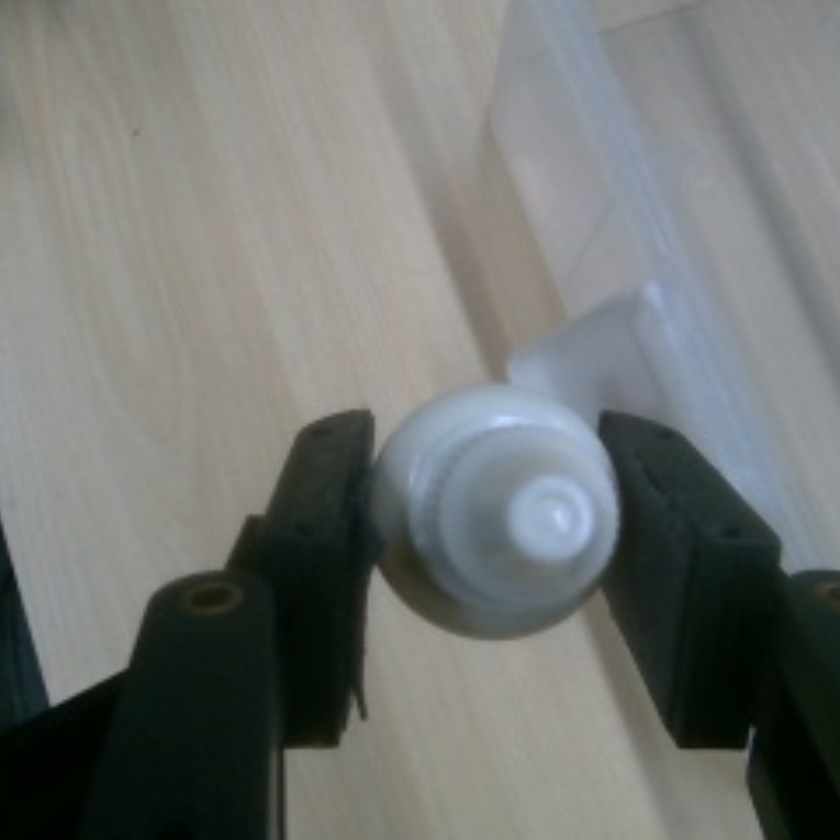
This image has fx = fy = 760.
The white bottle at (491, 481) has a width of 3 centimetres.
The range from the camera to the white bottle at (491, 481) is 8 centimetres.
